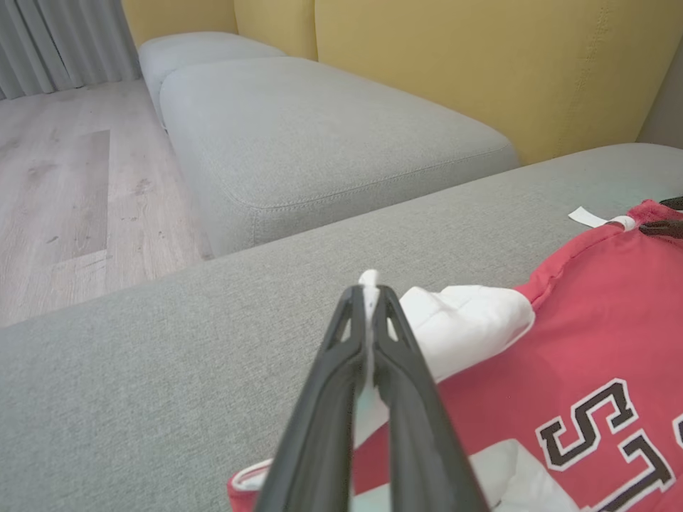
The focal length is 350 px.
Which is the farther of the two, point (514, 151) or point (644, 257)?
point (514, 151)

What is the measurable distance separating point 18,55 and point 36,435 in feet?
11.356

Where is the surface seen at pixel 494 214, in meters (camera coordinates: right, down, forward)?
(0.156, -0.043, 0.347)

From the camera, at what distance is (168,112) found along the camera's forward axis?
3.338 ft

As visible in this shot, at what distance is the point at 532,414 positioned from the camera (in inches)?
6.71

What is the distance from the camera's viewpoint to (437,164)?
0.563 metres

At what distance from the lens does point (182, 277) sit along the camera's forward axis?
31.2 cm

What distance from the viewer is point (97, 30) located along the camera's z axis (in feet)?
8.674

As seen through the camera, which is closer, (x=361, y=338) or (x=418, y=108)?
(x=361, y=338)

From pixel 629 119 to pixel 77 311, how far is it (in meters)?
0.933

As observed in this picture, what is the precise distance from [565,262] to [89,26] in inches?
138.34

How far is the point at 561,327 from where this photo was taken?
0.678 feet

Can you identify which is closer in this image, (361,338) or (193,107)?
(361,338)

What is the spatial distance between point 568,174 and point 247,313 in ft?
1.398

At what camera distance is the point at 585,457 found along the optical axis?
0.153 metres

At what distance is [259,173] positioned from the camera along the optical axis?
52.3 centimetres

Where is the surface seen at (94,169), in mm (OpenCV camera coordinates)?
(-983, -345, 1449)

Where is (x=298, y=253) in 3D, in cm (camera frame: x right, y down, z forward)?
(-3.9, -0.2, 32.5)

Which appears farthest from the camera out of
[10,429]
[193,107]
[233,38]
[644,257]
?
[233,38]

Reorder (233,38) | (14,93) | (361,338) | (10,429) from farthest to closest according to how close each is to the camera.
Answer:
(14,93)
(233,38)
(10,429)
(361,338)

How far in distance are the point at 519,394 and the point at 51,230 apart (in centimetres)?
134.7

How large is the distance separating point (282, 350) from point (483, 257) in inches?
6.99

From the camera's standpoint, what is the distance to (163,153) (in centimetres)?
154.3
